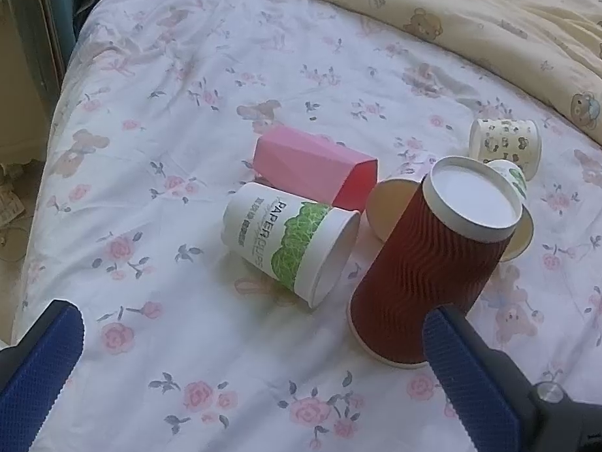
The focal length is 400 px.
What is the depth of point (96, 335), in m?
0.230
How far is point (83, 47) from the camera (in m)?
0.519
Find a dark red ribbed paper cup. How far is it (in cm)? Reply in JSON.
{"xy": [443, 250], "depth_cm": 19.1}
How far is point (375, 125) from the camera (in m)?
0.434
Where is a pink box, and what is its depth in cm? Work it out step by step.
Position in the image: (294, 162)
Opposite edges: (256, 149), (373, 187)
Apparent size = √((373 - 256)² + (187 - 149)²) = 123 px
True size ≈ 10.4 cm
Depth = focal length × true size / apparent size = 400 × 10.4 / 123 = 33.8 cm
